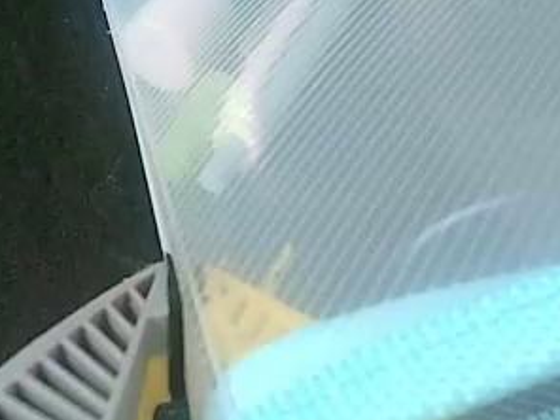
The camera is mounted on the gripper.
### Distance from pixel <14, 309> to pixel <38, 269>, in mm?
~14 millimeters

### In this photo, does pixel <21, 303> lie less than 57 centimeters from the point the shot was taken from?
Yes

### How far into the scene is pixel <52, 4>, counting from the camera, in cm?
Its depth is about 26.7 centimeters.

